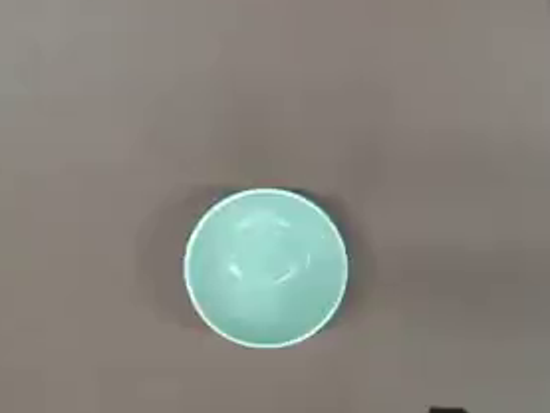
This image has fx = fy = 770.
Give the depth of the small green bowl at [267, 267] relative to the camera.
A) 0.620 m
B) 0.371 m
A)

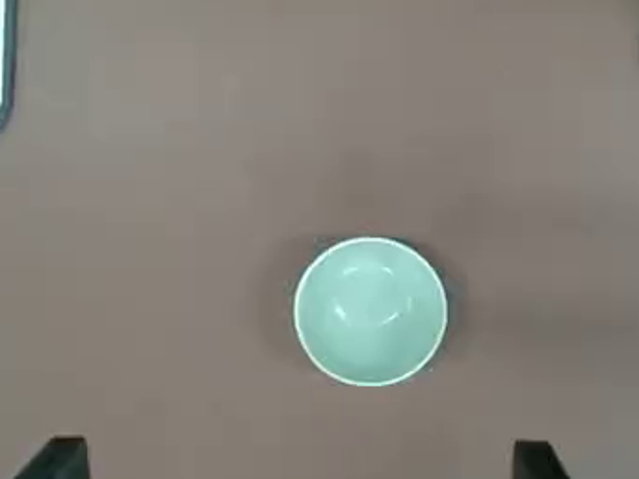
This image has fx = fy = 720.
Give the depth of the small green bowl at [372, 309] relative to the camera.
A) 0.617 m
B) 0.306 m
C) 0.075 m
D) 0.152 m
A)

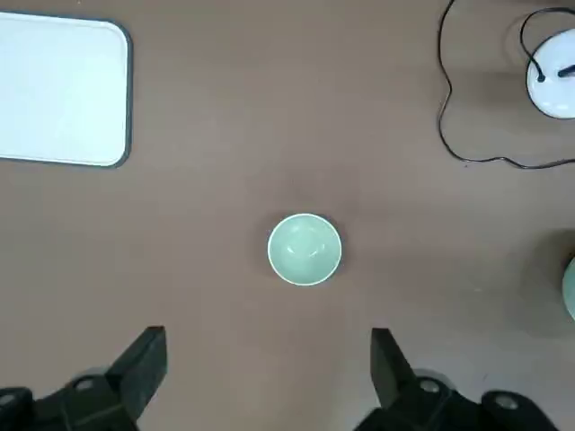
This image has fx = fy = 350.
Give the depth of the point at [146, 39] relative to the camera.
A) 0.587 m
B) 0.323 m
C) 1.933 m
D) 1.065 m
A)

